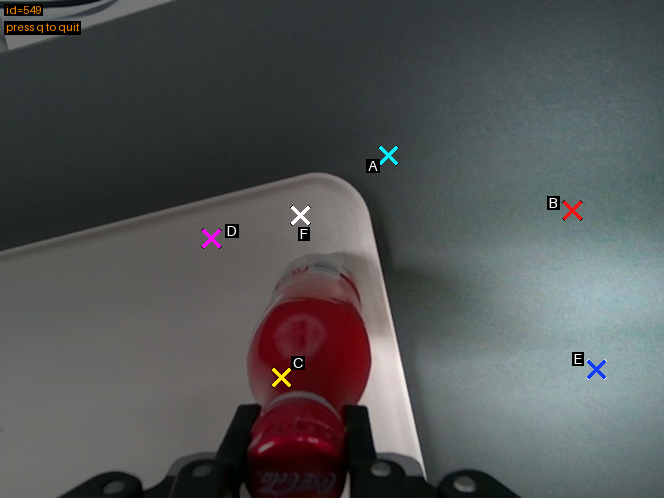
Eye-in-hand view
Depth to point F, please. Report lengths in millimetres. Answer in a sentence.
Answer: Point F appears at a camera distance of 315 mm.
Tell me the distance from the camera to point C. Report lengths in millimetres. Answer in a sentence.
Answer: Looking through the camera, point C is about 162 mm away.
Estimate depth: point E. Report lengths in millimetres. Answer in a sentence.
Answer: Point E has a depth from the camera of 296 mm.
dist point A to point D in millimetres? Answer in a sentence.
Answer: The direct distance between point A and point D works out to 129 mm.
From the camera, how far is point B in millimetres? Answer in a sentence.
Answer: Judging by eye, point B is 295 mm from the camera.
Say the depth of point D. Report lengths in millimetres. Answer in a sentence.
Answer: Point D lies at roughly 323 mm from the camera.
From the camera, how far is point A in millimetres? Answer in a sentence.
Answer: The range from the camera to point A is 308 mm.
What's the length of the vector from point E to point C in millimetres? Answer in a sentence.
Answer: Point C lies at a distance from point E of about 227 mm.
